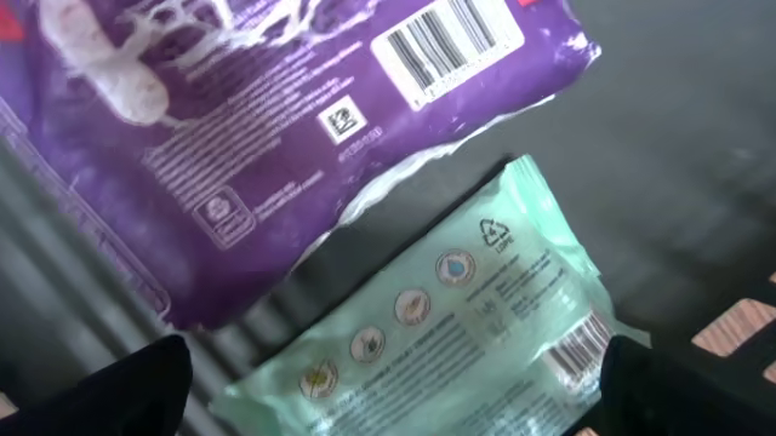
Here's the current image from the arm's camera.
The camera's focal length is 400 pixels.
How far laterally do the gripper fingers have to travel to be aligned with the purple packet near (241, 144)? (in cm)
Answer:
3.2 cm left
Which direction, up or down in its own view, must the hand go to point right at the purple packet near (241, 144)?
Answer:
up
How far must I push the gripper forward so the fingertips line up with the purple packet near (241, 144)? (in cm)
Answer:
1.4 cm
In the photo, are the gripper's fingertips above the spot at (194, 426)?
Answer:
yes
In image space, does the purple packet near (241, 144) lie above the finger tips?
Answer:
yes
